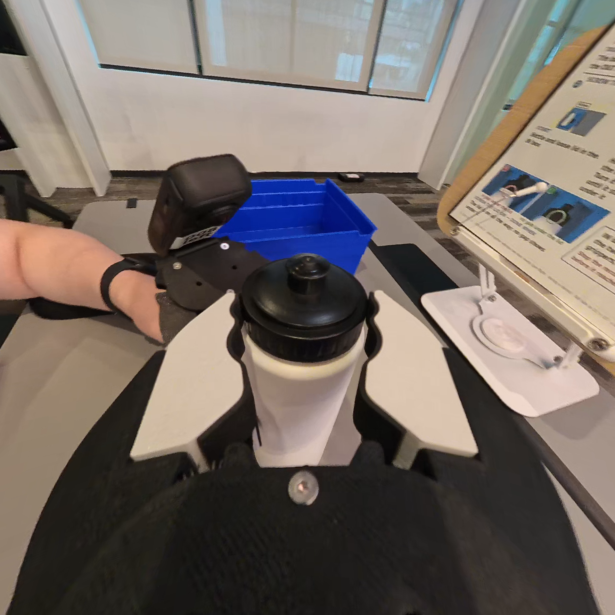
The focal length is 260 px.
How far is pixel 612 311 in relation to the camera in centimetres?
22.8

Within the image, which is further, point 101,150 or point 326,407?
point 101,150

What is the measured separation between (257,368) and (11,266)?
383mm

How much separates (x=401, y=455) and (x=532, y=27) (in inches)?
151.36

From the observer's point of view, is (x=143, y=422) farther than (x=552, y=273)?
No

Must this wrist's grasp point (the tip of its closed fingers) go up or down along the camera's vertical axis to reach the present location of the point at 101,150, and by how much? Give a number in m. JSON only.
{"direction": "up", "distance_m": 1.338}

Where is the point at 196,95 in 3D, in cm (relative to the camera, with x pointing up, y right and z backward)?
(177.2, -92.7, -216.1)

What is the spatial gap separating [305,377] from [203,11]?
2935mm

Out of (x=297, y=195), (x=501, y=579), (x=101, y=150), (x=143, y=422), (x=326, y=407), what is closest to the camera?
(x=501, y=579)

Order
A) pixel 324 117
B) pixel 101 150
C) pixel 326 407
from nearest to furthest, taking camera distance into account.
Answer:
pixel 326 407 → pixel 101 150 → pixel 324 117

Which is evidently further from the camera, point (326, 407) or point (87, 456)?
point (326, 407)

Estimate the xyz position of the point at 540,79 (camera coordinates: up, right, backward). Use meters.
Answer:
(0.263, 0.270, -0.299)

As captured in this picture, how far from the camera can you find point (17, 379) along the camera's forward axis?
0.292 metres

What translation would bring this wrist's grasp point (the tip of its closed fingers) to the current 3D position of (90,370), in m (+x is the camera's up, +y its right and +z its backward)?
(-0.082, -0.257, -0.162)

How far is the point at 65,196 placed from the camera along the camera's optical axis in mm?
2029

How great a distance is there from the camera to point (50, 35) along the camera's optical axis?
1665mm

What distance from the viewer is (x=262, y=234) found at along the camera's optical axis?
0.549 metres

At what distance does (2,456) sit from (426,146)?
12.733 ft

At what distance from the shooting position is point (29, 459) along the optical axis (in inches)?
9.50

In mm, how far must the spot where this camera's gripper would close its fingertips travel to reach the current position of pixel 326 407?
67

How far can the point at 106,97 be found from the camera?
2004 millimetres

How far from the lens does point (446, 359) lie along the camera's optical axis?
8.6 centimetres

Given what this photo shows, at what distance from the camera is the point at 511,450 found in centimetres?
6.1

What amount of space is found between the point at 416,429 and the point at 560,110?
0.408m

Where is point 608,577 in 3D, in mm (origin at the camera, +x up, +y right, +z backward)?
(-234, 261, -224)

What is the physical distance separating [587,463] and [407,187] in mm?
3270

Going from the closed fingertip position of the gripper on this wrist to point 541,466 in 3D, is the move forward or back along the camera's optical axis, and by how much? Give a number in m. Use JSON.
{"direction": "back", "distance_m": 0.088}
